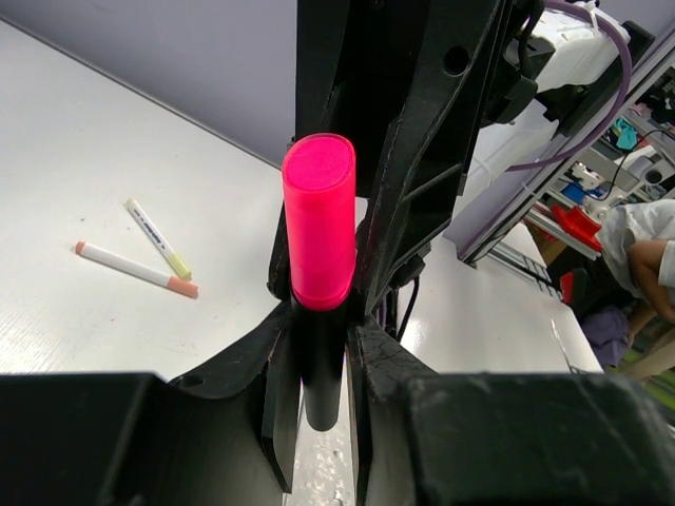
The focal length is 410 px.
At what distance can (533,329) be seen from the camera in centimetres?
79.8

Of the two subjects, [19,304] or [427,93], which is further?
[19,304]

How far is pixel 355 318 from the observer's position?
12.6 cm

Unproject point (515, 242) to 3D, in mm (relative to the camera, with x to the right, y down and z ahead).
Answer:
(463, -43, 1090)

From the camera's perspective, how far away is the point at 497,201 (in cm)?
79.5

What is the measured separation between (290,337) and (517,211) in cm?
77.3

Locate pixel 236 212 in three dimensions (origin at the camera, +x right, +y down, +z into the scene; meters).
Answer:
(-0.145, -0.065, 0.578)

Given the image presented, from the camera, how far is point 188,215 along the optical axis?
52.4cm

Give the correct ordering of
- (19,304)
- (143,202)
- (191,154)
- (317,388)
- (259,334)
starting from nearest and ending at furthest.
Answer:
(259,334)
(317,388)
(19,304)
(143,202)
(191,154)

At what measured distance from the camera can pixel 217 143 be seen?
0.679 m

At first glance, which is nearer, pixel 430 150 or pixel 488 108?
pixel 430 150

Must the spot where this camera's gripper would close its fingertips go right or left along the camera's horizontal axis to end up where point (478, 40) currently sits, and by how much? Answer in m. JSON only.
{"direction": "right", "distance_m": 0.045}

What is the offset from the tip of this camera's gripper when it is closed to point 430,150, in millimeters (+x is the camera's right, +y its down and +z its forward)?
(39, -56, 3)

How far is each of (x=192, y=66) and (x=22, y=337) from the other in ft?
1.735

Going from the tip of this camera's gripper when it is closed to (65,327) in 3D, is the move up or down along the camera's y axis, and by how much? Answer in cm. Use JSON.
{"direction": "down", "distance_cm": 4.2}

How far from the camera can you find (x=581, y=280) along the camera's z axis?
0.905m

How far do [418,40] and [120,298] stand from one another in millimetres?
372

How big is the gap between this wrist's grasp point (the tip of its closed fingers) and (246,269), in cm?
37.8

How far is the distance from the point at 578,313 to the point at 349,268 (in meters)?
1.040

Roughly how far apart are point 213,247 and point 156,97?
38.3 centimetres

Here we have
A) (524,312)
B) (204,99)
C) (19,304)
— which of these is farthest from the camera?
(524,312)

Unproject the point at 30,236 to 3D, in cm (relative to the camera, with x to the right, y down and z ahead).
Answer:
(-29.8, -2.1, 39.1)

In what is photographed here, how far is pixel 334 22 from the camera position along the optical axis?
0.125m

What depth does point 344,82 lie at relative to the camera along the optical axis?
0.132 meters

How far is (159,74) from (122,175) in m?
0.283

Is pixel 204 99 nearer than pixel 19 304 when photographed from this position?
No

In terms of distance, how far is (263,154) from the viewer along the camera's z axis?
2.522 feet
